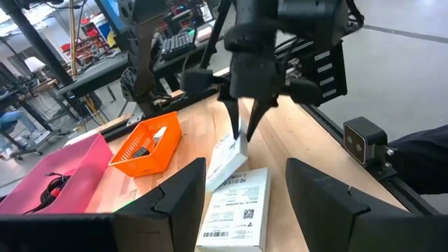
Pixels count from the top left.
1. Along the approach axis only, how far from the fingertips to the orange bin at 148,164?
29.3 cm
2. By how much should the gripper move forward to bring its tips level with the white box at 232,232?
11.3 cm
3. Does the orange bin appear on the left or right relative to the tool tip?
left
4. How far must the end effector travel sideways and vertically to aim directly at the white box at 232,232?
0.3 cm left / 15.1 cm down
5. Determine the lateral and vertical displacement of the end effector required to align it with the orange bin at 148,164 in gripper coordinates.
16.2 cm left / 16.2 cm down
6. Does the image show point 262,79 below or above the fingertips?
above
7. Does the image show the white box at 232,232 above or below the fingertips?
below
